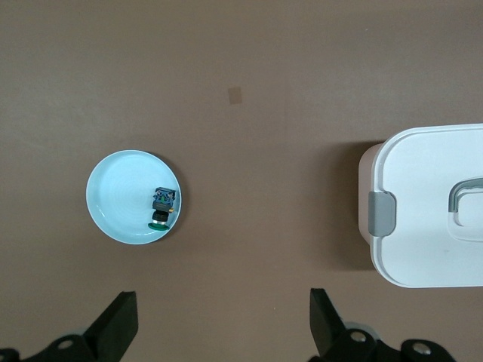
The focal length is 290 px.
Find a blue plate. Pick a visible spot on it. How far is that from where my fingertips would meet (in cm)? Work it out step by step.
Where the fingertips would meet: at (225, 294), depth ≈ 16.4 cm
Blue plate: at (123, 182), depth ≈ 56.9 cm
Ahead = object depth − fingertip depth = 56.9 − 16.4 = 40.5 cm
Right of the fingertips ≈ -22.5 cm
Down from the fingertips ≈ -6.5 cm
Total distance = √(ahead² + right² + down²) = √(40.5² + (-22.5)² + (-6.5)²) = 46.8 cm
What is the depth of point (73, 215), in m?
0.586
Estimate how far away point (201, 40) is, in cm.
53.4
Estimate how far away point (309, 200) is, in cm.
57.0
